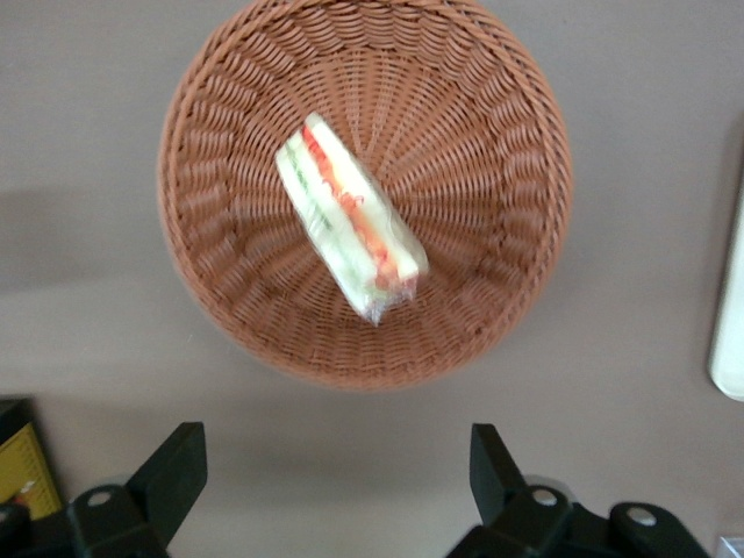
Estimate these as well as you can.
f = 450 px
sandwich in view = YES
